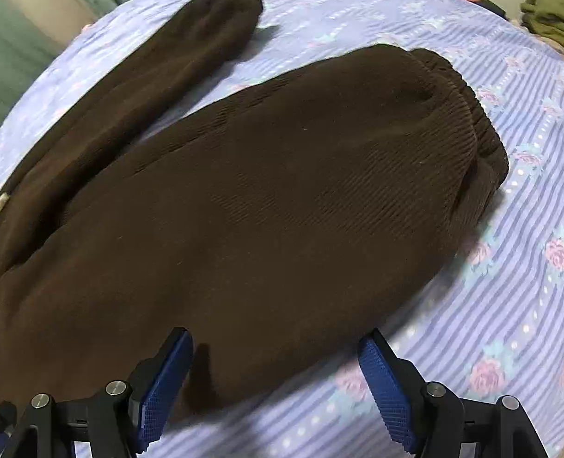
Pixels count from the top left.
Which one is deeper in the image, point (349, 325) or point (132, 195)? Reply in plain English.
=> Point (132, 195) sits farther back.
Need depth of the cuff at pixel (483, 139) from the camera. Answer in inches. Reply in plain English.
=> The camera is 4.3 inches from the cuff at pixel (483, 139).
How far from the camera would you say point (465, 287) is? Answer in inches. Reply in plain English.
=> Maybe 4.5 inches.
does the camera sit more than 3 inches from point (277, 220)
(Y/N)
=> Y
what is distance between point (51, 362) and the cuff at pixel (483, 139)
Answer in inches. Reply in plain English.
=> I get 11.2 inches.
